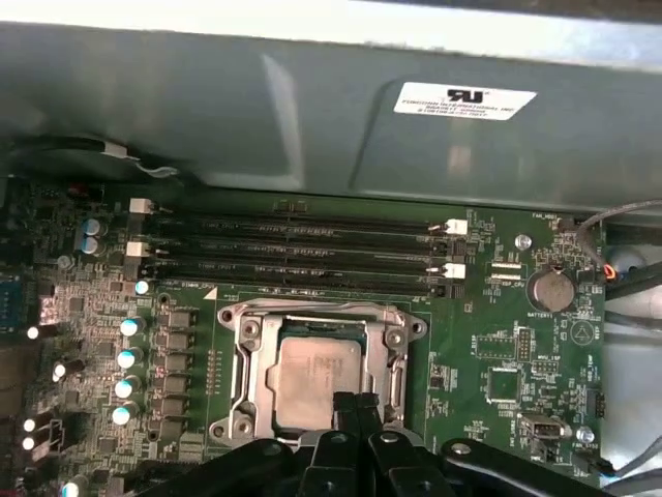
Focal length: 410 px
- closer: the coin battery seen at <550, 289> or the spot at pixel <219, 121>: the spot at pixel <219, 121>
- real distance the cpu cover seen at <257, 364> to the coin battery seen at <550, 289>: 14.8 centimetres
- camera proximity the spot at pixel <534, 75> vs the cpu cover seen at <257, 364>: the spot at pixel <534, 75>
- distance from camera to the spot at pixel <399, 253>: 20.4 centimetres
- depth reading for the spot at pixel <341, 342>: 19.5 centimetres
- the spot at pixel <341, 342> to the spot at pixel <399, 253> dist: 5.2 centimetres
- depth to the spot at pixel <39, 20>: 8.2 centimetres
